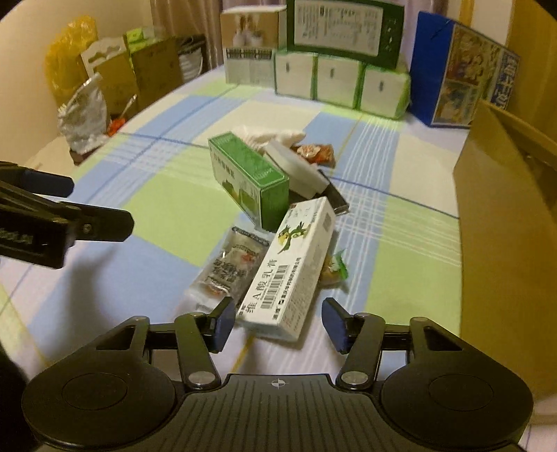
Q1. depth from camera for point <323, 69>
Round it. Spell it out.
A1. thirty-nine centimetres

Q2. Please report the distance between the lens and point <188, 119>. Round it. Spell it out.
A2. forty-one centimetres

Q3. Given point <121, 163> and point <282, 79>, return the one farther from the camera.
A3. point <282, 79>

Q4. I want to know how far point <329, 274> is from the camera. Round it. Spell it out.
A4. twenty centimetres

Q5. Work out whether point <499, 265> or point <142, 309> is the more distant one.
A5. point <142, 309>

